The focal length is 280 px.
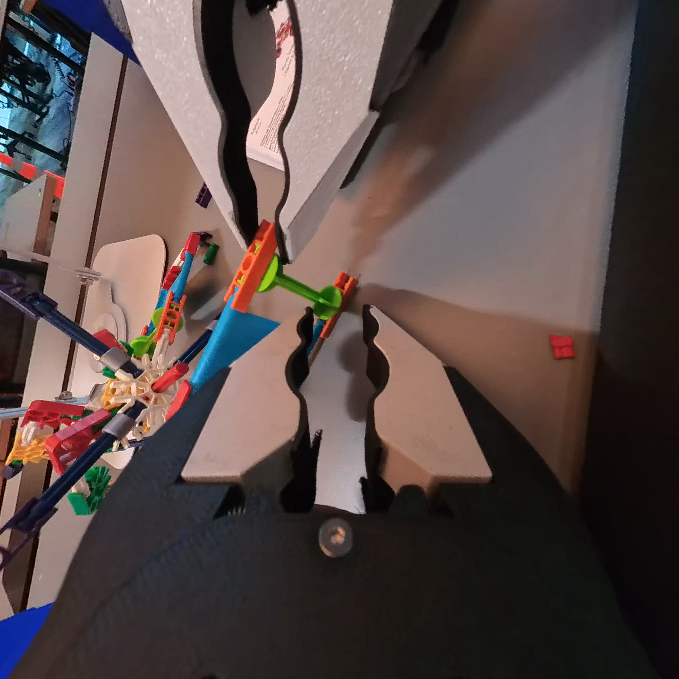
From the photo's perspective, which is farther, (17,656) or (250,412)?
(17,656)

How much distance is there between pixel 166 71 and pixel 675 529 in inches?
7.20

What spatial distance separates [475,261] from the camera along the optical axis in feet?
0.42

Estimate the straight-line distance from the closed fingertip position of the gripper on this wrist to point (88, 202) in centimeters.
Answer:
46.2

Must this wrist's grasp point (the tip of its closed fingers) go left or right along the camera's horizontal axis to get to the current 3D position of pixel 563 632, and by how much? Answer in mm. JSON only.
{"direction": "right", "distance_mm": 31}

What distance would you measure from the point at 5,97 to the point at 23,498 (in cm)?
644.2

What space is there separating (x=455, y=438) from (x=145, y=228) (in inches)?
13.92

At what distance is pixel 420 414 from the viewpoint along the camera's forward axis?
7.7 centimetres

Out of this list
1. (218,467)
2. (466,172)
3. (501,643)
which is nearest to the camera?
(501,643)

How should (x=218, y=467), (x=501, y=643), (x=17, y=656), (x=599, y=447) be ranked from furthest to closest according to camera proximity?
(x=17, y=656) > (x=599, y=447) > (x=218, y=467) > (x=501, y=643)

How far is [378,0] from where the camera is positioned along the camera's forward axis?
0.06 m

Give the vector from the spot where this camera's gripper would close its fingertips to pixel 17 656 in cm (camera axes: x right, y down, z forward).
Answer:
(-20.9, 22.1, 3.3)

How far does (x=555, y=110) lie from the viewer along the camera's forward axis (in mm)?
119

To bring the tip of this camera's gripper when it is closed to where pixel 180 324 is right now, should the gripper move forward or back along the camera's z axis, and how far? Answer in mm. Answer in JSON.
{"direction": "forward", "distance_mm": 64}

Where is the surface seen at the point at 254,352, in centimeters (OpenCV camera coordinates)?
(-3.0, 0.5, 10.1)

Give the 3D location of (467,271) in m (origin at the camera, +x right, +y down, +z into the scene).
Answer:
(0.059, -0.031, 0.131)

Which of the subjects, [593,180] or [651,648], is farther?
[593,180]

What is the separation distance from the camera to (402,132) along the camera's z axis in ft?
0.51

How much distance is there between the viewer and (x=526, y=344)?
0.12 meters

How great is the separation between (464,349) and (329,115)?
10.1 centimetres

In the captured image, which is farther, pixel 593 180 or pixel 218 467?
pixel 593 180

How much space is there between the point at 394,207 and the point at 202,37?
10.5cm

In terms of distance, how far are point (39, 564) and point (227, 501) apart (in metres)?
0.50

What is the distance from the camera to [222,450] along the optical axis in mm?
68

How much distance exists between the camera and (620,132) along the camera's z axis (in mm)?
108

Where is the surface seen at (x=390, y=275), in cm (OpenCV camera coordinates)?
(2.7, -3.4, 15.0)

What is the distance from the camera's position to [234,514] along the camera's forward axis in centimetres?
6.3
